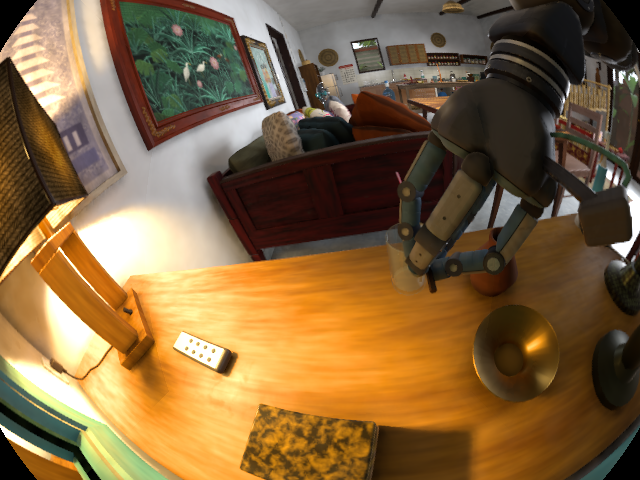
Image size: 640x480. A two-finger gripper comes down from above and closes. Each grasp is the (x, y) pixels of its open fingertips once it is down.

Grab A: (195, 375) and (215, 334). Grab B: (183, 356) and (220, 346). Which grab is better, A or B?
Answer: A

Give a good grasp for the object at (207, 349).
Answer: [[193, 367], [210, 337]]

